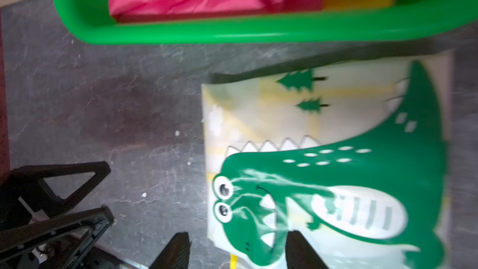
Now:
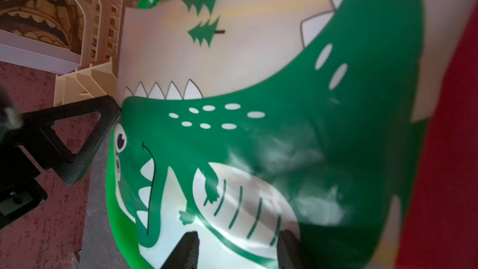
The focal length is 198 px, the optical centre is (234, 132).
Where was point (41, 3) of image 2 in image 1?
out of view
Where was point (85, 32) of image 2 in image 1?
out of view
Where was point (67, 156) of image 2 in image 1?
moved
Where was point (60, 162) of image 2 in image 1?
moved
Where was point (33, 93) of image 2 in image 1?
out of view
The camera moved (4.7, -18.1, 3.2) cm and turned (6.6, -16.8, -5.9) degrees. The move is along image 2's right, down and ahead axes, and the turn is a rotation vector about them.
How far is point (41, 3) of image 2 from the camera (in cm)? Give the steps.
In image 1: out of view, so can't triangulate
Estimated depth: about 34.8 cm
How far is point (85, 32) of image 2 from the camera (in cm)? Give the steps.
In image 1: out of view, so can't triangulate
Estimated depth: about 37.8 cm
